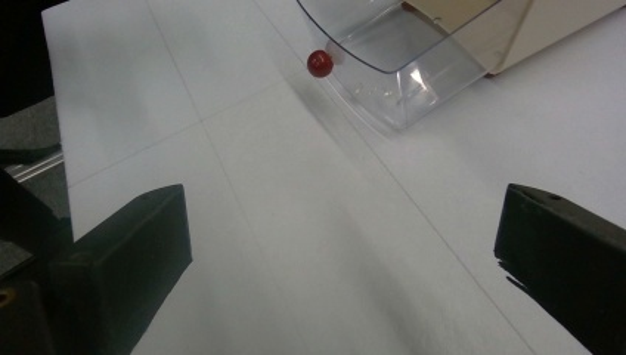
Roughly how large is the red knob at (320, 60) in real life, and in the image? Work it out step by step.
True size ≈ 1.6 cm
Edges: (320, 51), (320, 77)
Size in the image = 77 - 51 = 26 px
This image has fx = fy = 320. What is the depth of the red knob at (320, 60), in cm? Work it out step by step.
Depth = focal length · true size / size in the image = 320 · 1.6 / 26 = 19.7 cm
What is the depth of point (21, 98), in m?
1.08
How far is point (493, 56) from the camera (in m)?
0.19
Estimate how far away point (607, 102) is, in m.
0.20
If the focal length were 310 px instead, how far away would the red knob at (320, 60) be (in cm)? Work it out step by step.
Depth = focal length · true size / size in the image = 310 · 1.6 / 26 = 19.1 cm
